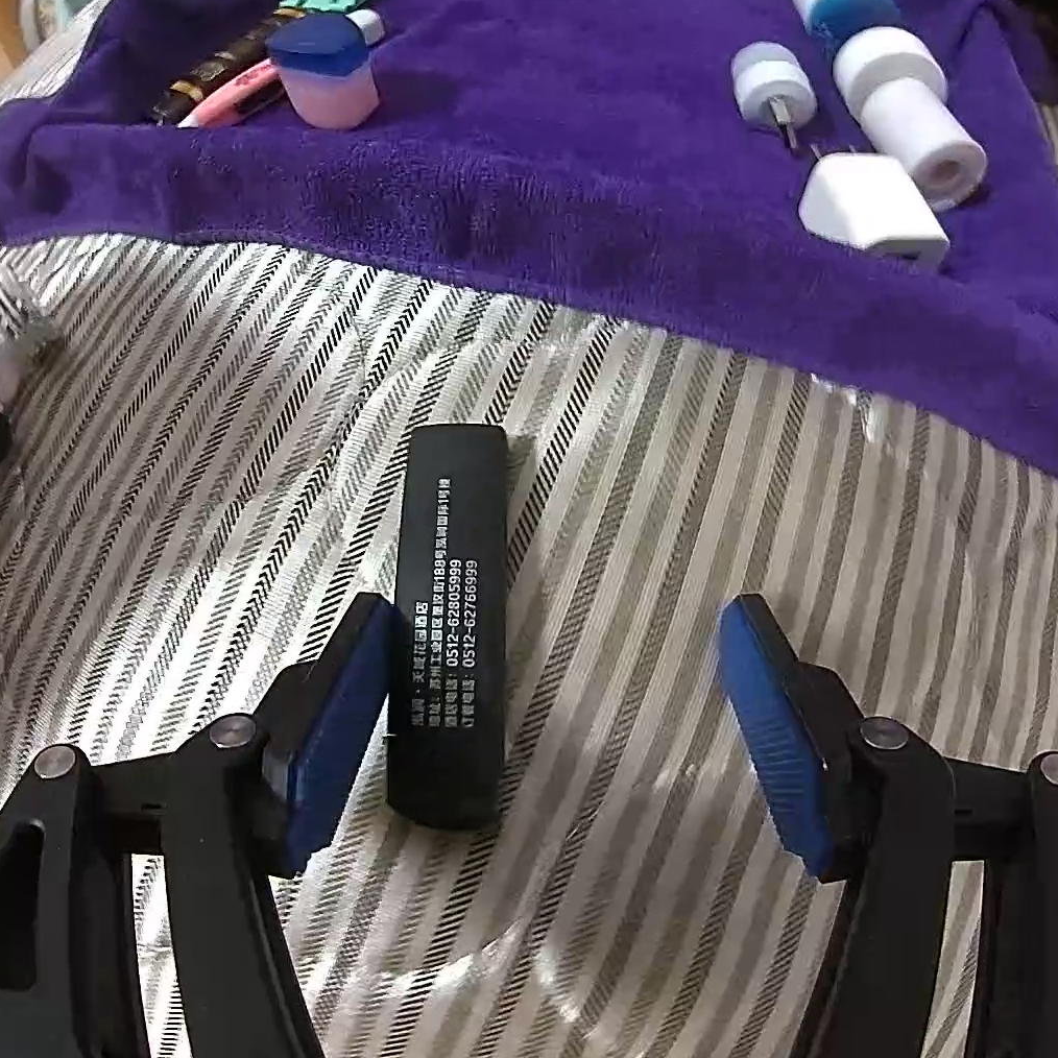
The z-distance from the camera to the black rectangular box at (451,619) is 4.5 in.
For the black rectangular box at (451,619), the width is 0.8 in.
